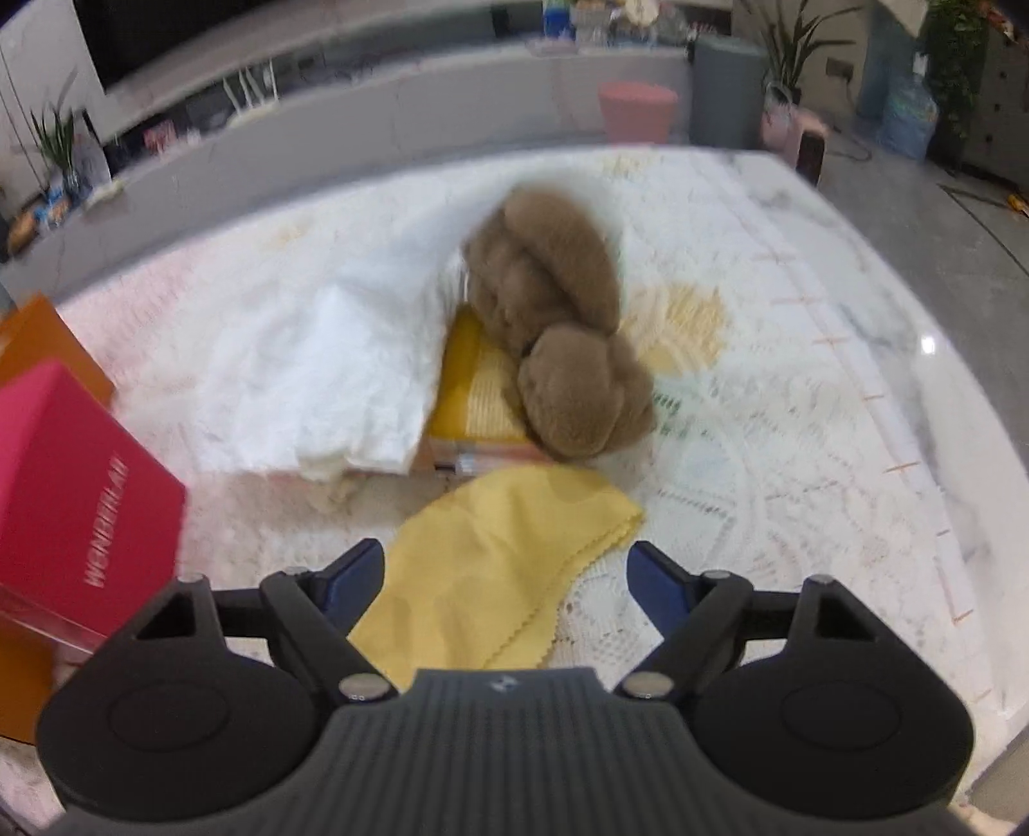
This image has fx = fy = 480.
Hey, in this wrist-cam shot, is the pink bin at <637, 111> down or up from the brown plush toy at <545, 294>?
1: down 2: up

2

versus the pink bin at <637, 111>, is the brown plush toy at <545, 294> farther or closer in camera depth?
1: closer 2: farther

1

